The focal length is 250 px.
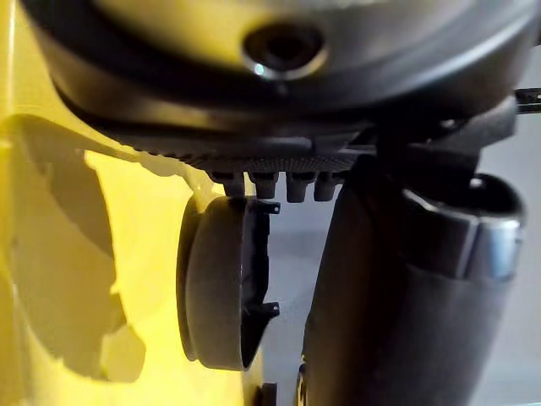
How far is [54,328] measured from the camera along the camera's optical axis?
3.08 inches

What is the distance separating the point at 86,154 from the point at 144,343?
0.310ft

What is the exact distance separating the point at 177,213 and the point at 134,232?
0.05 m

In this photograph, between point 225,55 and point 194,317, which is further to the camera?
point 194,317

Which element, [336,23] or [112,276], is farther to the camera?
[112,276]

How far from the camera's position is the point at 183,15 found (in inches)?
1.54

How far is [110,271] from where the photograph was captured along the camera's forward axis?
10.4 centimetres

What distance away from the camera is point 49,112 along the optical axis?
7.7 cm

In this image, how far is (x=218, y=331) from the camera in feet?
0.58

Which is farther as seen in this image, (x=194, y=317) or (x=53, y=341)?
(x=194, y=317)

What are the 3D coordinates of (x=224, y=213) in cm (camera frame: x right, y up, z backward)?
(-4.2, 0.2, -18.4)

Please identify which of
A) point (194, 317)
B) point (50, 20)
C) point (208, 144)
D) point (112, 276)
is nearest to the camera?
point (50, 20)

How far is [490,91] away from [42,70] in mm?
118

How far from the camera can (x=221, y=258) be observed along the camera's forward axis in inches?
6.81

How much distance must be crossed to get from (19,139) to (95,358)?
80 mm

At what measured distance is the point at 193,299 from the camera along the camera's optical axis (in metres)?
0.17

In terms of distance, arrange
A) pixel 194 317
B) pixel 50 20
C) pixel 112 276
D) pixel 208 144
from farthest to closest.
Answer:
pixel 194 317 → pixel 112 276 → pixel 208 144 → pixel 50 20

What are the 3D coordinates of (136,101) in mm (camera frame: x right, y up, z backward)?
(-29, 23, -50)

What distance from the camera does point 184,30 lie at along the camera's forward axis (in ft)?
0.14

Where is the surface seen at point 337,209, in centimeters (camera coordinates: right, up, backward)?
(1.6, 0.2, -7.1)

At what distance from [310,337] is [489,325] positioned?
0.05 m

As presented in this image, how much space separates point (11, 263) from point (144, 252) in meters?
0.06

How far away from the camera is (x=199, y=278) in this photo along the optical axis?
0.570 ft
